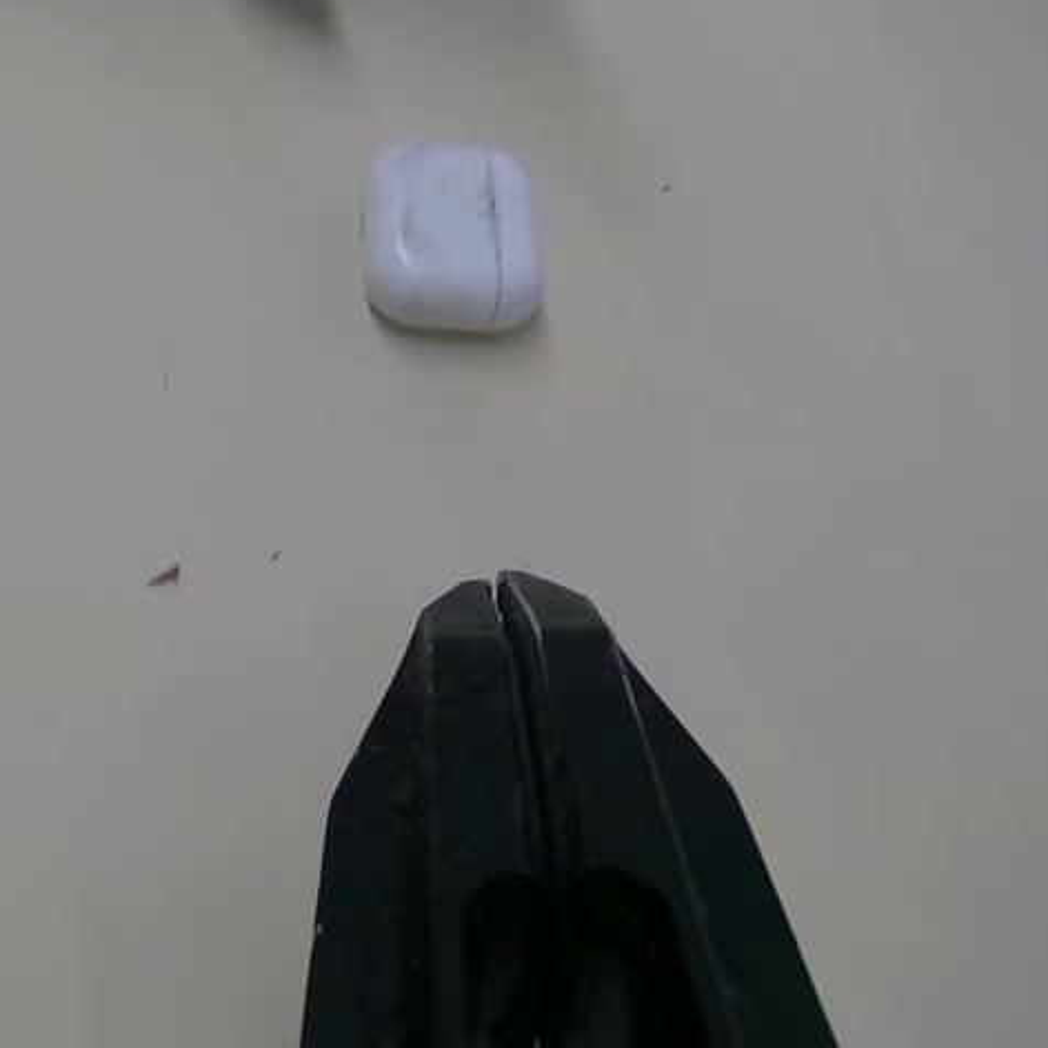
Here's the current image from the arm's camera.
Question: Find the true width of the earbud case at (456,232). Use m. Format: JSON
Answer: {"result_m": 0.045}

